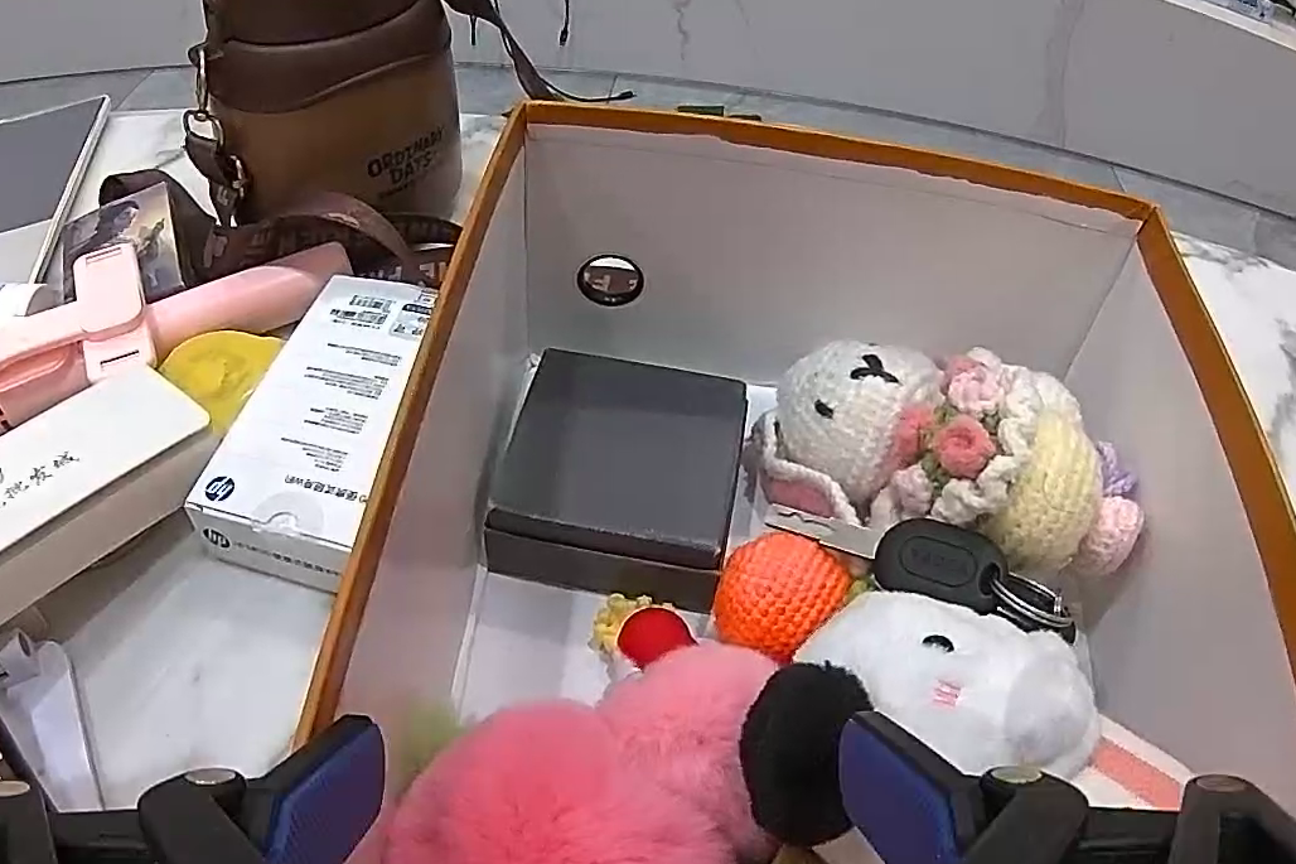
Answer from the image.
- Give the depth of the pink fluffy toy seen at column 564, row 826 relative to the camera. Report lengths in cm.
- approx. 19.3 centimeters
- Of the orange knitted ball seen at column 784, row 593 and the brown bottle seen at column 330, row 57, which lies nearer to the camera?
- the orange knitted ball
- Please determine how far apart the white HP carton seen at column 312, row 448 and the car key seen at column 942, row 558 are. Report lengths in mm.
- approx. 194 millimeters
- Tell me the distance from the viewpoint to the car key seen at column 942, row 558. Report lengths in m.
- approx. 0.250 meters
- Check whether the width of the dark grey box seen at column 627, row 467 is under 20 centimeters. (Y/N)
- Y
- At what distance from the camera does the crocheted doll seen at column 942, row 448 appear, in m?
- approx. 0.252 meters
